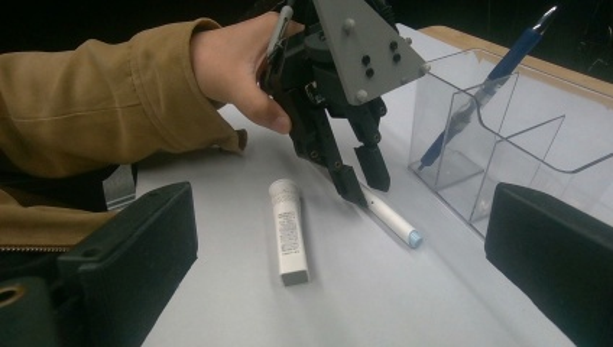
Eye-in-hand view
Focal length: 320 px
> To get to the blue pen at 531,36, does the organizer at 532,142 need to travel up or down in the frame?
Up
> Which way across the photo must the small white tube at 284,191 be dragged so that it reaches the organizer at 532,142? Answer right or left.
Right
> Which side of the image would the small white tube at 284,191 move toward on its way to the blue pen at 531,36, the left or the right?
Right
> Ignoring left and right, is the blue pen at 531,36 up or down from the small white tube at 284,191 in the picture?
Up
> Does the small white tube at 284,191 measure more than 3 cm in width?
No
